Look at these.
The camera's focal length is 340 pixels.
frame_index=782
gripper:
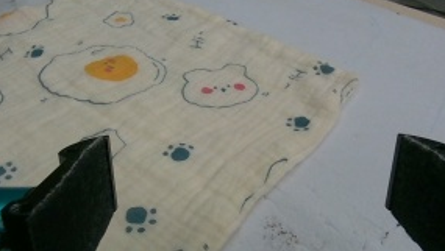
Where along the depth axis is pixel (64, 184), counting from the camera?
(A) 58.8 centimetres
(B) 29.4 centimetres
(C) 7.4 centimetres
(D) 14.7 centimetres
C
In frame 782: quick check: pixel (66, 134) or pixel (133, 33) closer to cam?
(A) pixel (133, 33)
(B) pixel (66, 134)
B
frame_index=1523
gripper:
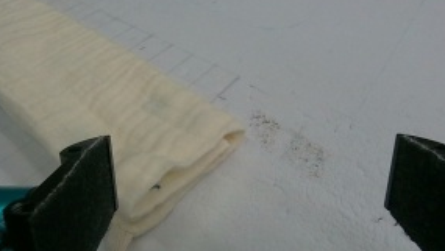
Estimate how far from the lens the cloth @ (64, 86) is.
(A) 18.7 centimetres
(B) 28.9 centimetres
A
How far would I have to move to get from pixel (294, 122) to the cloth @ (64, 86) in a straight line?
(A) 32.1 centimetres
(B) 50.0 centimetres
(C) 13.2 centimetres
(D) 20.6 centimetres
C
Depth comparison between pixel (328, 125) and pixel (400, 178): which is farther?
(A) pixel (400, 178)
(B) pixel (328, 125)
B
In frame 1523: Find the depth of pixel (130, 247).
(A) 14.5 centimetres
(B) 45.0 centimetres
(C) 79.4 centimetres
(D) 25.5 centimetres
A
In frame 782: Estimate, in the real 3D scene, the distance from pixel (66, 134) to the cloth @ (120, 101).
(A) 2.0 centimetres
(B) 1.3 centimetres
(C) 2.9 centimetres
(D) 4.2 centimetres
D
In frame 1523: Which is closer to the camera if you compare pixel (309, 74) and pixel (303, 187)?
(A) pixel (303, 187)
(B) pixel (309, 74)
A
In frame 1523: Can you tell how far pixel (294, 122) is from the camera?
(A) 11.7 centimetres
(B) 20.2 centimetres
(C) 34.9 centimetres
B
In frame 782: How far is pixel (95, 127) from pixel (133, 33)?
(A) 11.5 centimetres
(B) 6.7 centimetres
A
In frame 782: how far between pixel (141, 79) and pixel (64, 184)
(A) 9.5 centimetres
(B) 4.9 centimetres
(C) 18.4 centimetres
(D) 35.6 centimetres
C
